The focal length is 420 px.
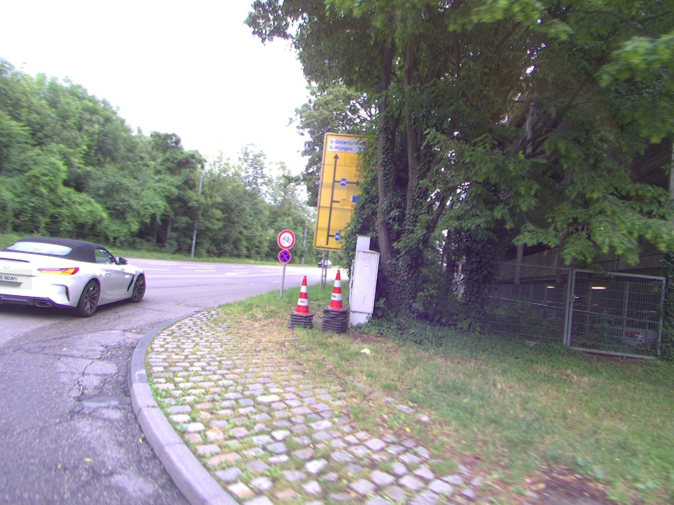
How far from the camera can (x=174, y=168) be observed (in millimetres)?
35970

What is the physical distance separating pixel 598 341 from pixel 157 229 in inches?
1435

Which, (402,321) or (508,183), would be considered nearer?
(508,183)

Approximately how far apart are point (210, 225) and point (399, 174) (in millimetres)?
35114

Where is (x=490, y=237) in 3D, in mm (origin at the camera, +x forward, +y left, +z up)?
(9365, -3522, 318)

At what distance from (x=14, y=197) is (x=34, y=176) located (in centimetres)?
162

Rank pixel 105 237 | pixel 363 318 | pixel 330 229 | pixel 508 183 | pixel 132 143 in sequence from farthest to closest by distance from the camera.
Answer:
pixel 132 143 → pixel 105 237 → pixel 330 229 → pixel 363 318 → pixel 508 183

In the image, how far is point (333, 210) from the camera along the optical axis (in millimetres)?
20263

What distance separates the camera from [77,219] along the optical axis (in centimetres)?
2841

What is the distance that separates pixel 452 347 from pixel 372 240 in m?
3.87

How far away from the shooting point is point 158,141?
3633cm

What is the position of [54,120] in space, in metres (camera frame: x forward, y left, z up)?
(32.18, 20.75, 9.31)

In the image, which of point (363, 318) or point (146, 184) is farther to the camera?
point (146, 184)

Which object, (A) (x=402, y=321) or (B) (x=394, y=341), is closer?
(B) (x=394, y=341)

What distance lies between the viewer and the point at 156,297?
1186 centimetres

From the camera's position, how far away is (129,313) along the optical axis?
8858mm

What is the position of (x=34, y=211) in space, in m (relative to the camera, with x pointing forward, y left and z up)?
(25.72, 17.81, 2.33)

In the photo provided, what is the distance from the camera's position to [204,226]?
1632 inches

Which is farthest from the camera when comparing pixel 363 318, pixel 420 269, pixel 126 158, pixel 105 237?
pixel 126 158

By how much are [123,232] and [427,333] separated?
1183 inches

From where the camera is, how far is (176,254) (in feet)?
134

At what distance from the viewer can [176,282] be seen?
1740cm

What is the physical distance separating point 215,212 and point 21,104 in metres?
17.1
